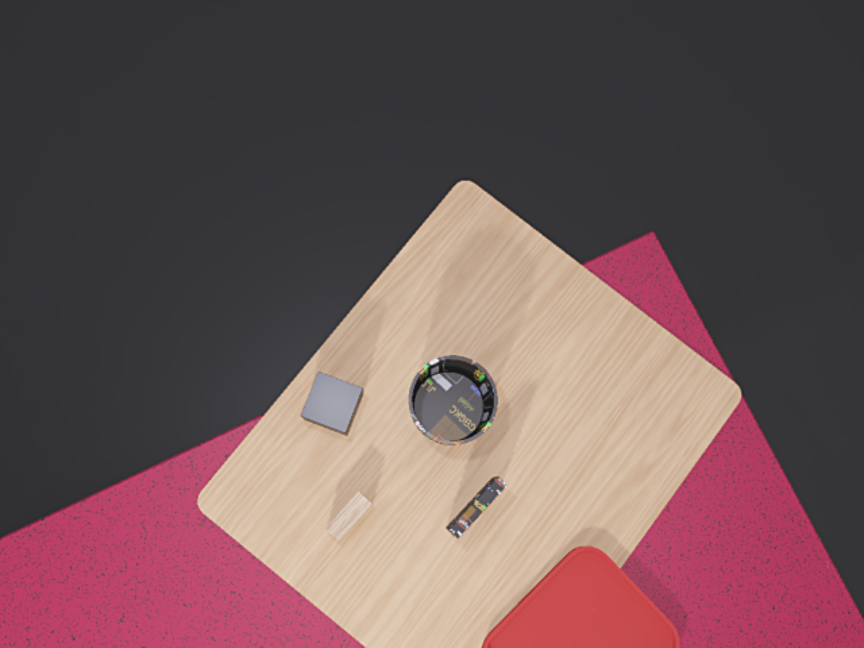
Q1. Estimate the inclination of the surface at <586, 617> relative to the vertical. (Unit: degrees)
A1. 90°

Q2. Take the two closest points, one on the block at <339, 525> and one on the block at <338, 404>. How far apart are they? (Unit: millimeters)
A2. 55 millimetres

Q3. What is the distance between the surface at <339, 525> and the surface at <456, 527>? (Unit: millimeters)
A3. 115 millimetres

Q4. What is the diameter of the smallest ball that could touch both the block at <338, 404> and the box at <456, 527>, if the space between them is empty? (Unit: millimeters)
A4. 134 millimetres

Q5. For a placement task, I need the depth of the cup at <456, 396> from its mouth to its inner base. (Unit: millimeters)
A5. 65 millimetres

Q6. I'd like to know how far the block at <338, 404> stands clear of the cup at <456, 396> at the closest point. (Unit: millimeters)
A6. 45 millimetres

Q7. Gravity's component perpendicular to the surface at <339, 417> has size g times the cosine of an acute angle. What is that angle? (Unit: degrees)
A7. 0°

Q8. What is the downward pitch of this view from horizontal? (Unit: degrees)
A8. 79°

